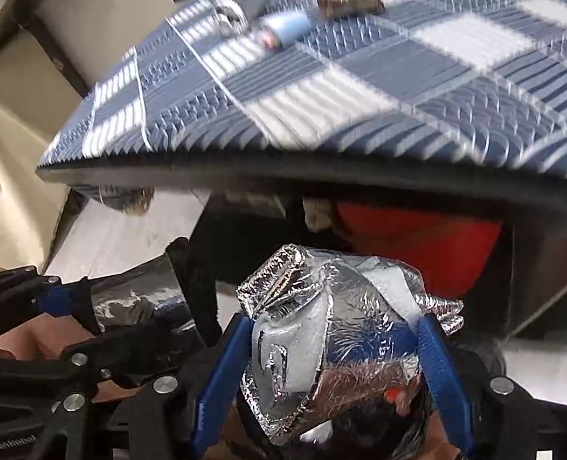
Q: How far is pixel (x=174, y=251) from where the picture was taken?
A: 0.175 metres
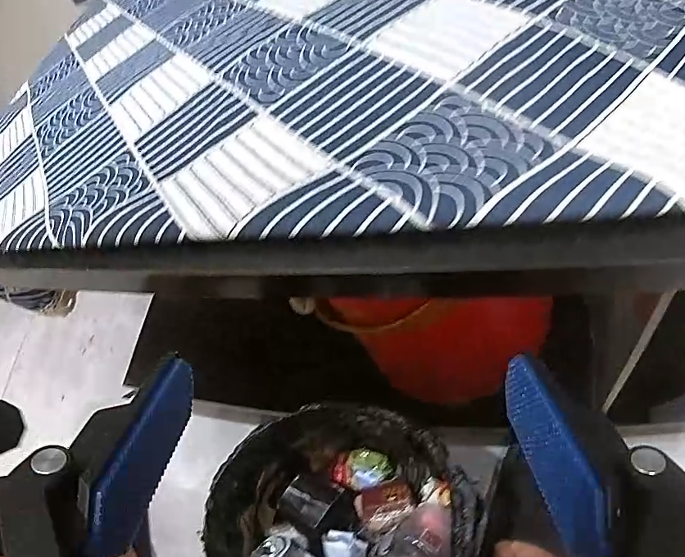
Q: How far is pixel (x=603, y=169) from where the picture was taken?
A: 0.178 metres
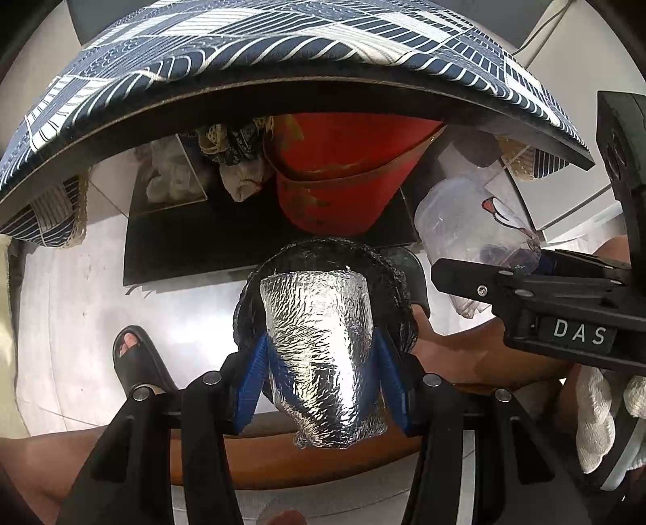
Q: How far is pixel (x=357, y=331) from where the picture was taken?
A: 0.098 metres
